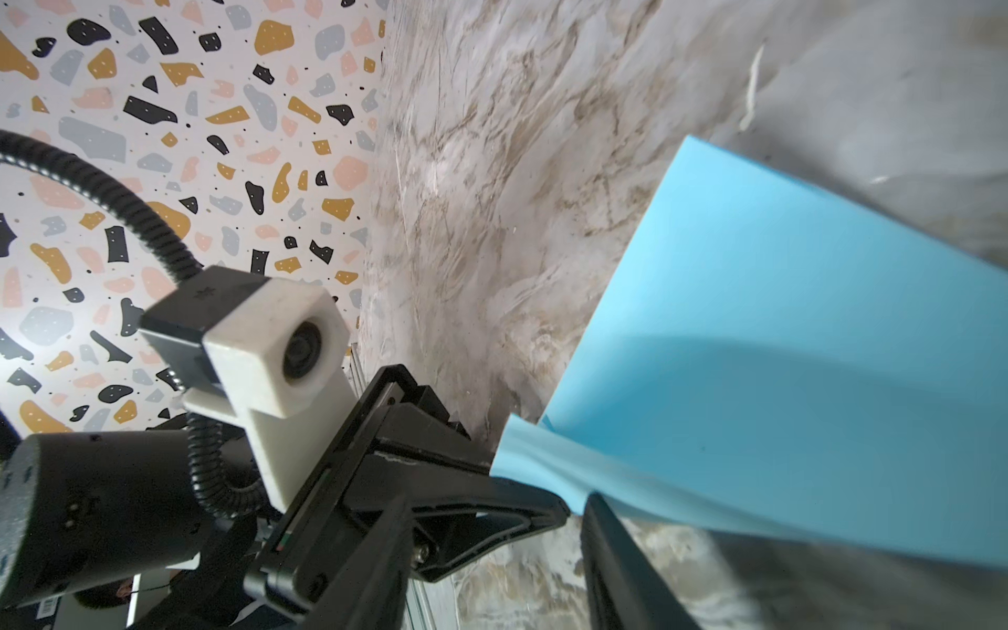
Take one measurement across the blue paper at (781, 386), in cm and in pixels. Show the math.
Physical span ≈ 7.2 cm
Endpoints: (746, 532), (830, 193)
Span in the image = √((830 − 746)² + (532 − 193)²) = 349 px
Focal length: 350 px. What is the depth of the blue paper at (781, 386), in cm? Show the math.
Depth = focal length × physical span ÷ span in the image = 350 × 7.2 ÷ 349 = 7.2 cm
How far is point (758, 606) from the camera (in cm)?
8.1
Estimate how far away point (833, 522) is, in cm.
6.8
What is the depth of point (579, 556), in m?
0.131
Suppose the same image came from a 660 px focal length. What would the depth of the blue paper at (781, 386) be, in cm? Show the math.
Depth = focal length × physical span ÷ span in the image = 660 × 7.2 ÷ 349 = 13.6 cm
